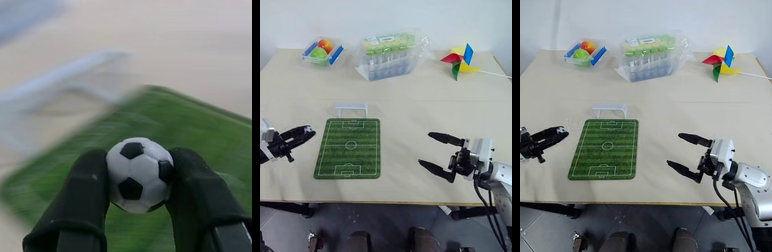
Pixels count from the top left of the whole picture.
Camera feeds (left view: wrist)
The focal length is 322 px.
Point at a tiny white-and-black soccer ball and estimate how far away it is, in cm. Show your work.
Pixel: (140, 176)
Edges: (139, 137), (139, 213)
Apparent size = 213 − 137 = 76 px
Real size ≈ 2.2 cm
Depth = focal length × real size / apparent size = 322 × 2.2 / 76 = 9.3 cm
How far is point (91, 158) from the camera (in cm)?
9.3
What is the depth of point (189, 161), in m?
0.090
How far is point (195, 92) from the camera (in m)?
0.330
